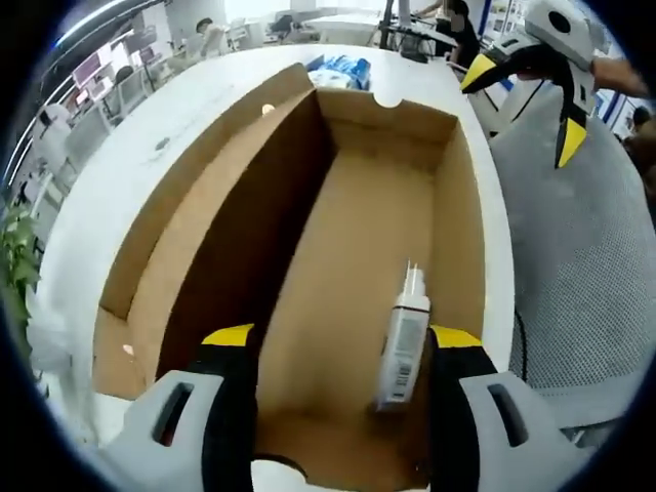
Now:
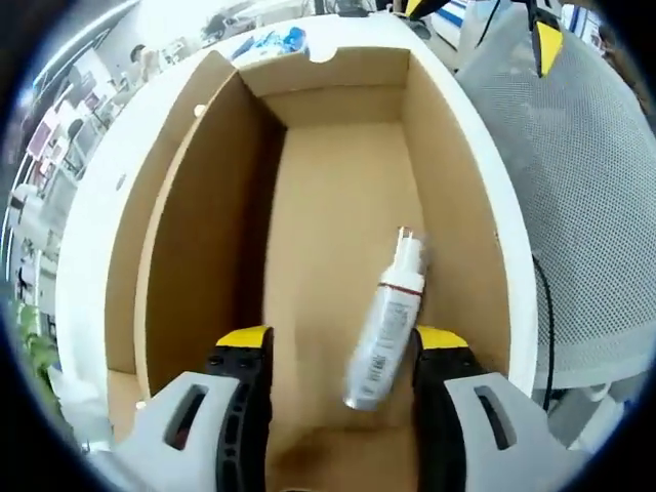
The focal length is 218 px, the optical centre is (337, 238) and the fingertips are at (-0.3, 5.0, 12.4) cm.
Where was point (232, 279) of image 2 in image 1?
[260, 269]
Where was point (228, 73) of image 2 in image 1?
[305, 88]
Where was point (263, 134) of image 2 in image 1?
[317, 149]
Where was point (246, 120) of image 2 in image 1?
[307, 133]
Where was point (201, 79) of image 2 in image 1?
[279, 84]
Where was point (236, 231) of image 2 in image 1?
[275, 228]
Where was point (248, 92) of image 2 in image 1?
[317, 111]
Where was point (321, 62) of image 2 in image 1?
[385, 106]
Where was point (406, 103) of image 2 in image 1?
[443, 160]
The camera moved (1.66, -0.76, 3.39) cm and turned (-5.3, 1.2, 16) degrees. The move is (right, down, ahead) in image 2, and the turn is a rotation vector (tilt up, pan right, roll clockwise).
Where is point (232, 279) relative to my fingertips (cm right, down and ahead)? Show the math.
Match in image 1: (260, 269)
Lens distortion: too large to triangulate
Depth ≈ 14.2 cm
Right of the camera ≈ -7.5 cm
Down from the camera ≈ 2.9 cm
Offset = (right, down, depth) − fingertips = (-7.5, 2.9, 14.2) − (-0.3, 5.0, 12.4) = (-7.2, -2.1, 1.8) cm
Would the fingertips close on that exact spot? no
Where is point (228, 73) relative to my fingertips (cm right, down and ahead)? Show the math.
Match in image 1: (305, 88)
Lens distortion: too large to triangulate
Depth ≈ 14.1 cm
Right of the camera ≈ -10.2 cm
Down from the camera ≈ -15.5 cm
Offset = (right, down, depth) − fingertips = (-10.2, -15.5, 14.1) − (-0.3, 5.0, 12.4) = (-9.9, -20.5, 1.7) cm
Would the fingertips close on that exact spot? no
